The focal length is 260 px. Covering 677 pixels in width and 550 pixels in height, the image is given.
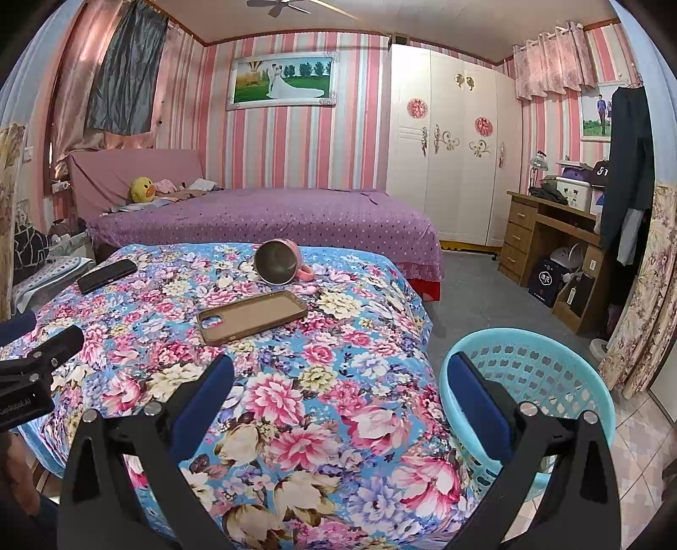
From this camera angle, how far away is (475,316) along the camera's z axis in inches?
52.77

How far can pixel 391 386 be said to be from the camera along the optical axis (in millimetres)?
235

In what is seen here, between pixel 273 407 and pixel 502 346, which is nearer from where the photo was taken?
pixel 273 407

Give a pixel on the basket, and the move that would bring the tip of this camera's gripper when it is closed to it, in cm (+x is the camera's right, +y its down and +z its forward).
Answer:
[538,380], offset (30.4, 12.2, 16.2)

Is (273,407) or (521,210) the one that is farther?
(521,210)

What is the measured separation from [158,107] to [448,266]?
10.099 feet

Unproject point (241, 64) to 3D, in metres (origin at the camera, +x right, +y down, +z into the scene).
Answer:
(-1.213, -2.643, 2.246)

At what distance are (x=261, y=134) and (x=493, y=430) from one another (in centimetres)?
327.9

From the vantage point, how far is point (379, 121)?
2.627 metres

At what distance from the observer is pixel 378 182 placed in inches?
110.40

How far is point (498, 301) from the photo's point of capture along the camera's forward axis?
153.1 cm

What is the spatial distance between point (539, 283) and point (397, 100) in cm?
203.7

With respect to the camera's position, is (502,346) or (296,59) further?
(296,59)

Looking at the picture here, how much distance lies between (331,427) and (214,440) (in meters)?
0.101

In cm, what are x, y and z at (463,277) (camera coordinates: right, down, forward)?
(97.0, -0.5, 187.8)

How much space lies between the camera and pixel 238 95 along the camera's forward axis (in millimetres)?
2426

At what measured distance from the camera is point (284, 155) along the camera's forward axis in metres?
2.782

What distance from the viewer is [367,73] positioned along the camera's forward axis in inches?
93.40
